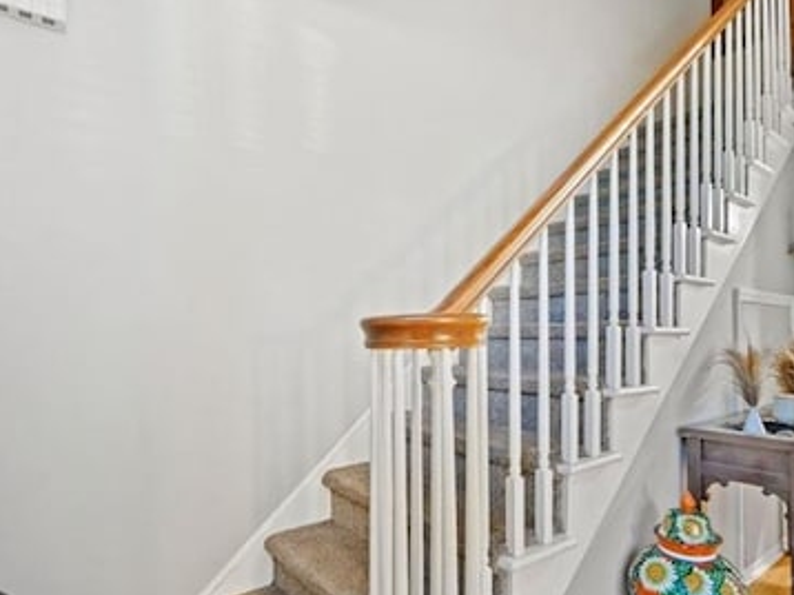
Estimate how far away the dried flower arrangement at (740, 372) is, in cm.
219.1
